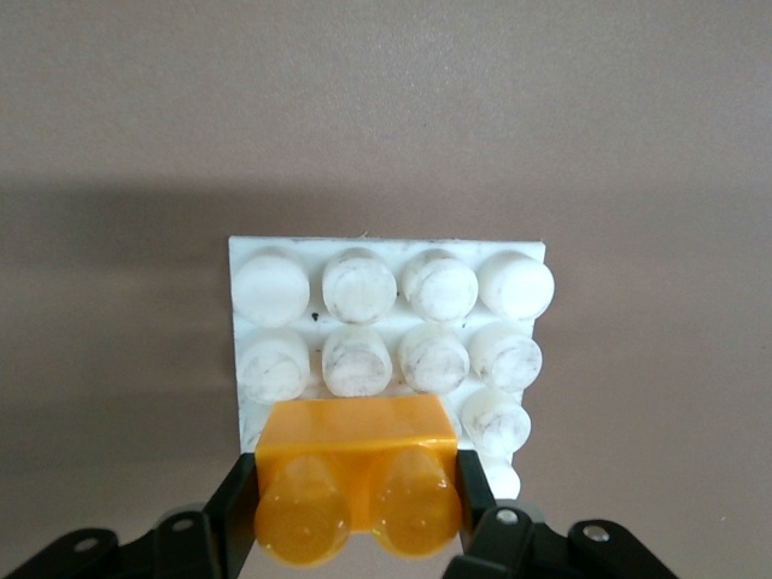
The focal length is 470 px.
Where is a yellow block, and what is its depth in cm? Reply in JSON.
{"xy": [346, 465], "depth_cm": 14.0}
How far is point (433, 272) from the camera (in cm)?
17.3
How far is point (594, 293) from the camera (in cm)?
21.5
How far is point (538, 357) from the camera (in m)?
0.20
